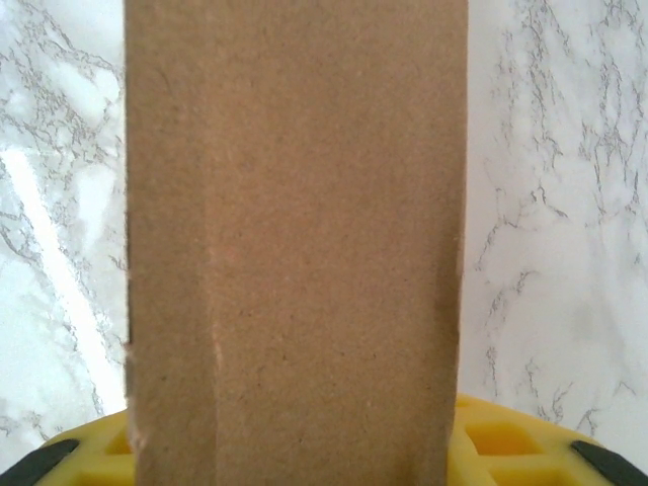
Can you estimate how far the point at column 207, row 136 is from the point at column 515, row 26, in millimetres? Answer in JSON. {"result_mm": 264}
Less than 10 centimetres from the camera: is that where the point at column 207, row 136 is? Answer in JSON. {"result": true}
